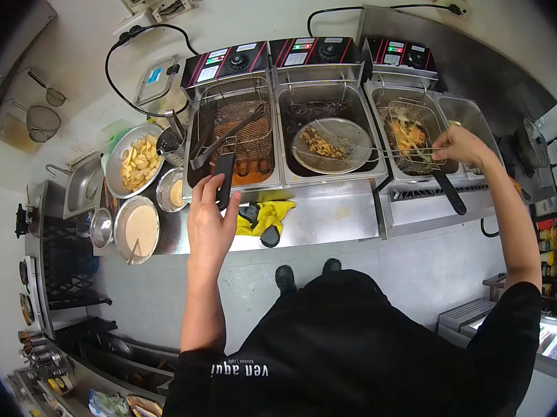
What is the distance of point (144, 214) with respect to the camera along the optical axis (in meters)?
0.662

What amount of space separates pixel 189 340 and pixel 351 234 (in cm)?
54.0

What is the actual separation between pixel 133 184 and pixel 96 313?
2.039m

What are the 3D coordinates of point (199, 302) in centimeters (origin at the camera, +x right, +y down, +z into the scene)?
(-12.3, 14.3, 29.0)

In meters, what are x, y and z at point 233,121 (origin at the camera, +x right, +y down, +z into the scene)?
(-0.134, -0.260, 0.592)

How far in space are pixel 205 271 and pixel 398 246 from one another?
1424mm

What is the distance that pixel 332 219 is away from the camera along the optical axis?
2.184 ft

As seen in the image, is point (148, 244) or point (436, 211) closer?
point (436, 211)

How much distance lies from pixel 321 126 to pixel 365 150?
0.159 metres

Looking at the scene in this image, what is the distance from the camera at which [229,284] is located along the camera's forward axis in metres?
1.418

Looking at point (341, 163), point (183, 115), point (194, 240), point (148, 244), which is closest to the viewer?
point (194, 240)

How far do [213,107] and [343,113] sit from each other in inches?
16.05

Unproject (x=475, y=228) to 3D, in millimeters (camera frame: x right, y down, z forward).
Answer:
(1618, 142, 1186)

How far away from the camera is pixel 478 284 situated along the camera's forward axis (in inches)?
45.62

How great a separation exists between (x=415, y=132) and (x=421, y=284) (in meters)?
1.227

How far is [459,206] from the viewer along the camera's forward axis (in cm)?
34.7

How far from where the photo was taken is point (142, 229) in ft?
2.162

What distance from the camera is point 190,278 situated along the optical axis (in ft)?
0.946

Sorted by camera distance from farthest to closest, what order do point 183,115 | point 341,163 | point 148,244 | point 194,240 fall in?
point 148,244 > point 183,115 > point 341,163 > point 194,240

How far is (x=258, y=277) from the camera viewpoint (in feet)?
4.608

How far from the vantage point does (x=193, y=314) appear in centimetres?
29.2

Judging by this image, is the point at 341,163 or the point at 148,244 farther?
the point at 148,244
